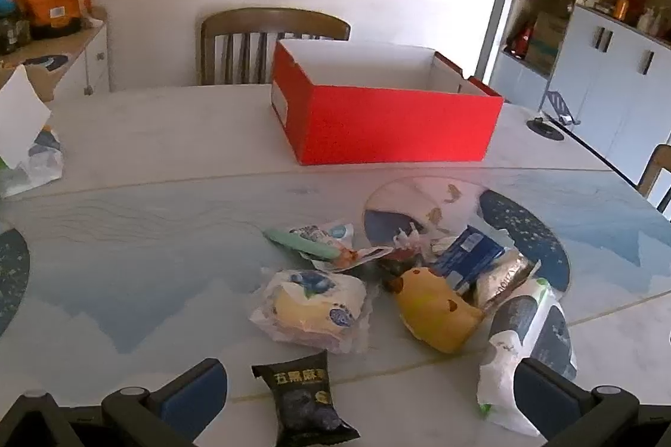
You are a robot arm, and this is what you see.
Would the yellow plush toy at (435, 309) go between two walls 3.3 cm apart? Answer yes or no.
No
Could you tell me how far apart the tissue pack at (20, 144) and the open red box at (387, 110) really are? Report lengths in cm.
45
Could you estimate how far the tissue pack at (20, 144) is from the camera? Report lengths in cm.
39
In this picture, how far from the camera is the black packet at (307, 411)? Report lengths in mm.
266
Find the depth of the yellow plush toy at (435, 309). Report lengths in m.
0.34
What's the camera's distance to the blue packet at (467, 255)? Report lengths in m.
0.39
